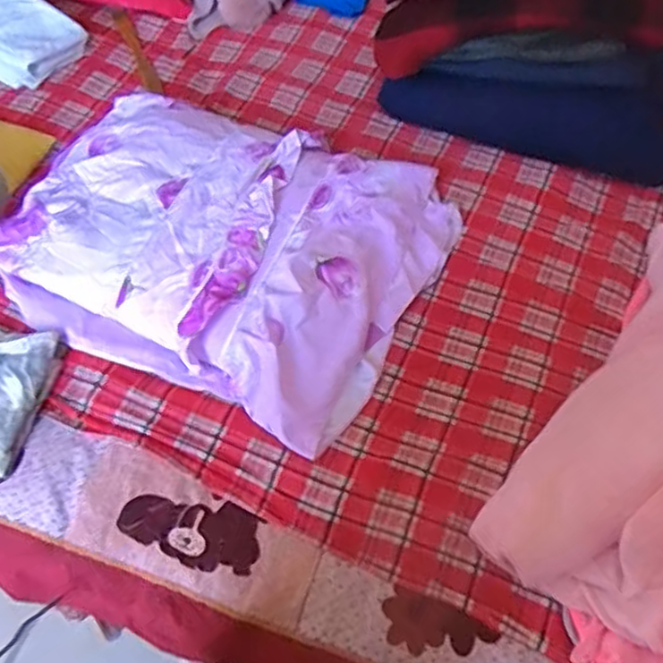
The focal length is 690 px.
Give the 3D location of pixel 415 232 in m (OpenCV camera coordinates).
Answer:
(0.149, -0.175, 1.202)

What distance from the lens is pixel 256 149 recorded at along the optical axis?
4.070 ft

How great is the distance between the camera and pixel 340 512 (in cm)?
99.0

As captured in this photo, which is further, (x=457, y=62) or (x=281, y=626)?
(x=457, y=62)

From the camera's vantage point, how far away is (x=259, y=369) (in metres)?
1.05

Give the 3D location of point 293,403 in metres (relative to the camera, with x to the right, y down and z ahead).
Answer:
(-0.055, 0.107, 1.040)

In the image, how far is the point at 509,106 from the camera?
1308 mm

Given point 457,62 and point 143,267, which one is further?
point 457,62

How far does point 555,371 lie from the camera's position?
3.601 feet

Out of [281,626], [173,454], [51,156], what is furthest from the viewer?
[51,156]

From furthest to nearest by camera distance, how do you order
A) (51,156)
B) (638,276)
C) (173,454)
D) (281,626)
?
1. (51,156)
2. (638,276)
3. (173,454)
4. (281,626)

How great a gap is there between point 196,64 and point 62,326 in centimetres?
73.4

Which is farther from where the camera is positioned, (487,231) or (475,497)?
(487,231)

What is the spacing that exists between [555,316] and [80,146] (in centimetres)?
93.7

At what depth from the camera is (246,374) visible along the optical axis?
1066 millimetres

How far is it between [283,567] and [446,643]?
9.52 inches

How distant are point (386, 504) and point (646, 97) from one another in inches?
34.80

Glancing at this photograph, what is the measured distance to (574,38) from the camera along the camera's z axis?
47.56 inches

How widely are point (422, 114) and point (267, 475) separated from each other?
0.77 meters

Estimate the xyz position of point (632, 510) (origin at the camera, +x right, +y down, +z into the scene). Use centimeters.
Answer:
(38.6, 22.9, 87.2)

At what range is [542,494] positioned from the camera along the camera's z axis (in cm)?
92.2

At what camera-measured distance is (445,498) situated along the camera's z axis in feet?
3.25

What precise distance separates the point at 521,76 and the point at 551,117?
0.334 ft
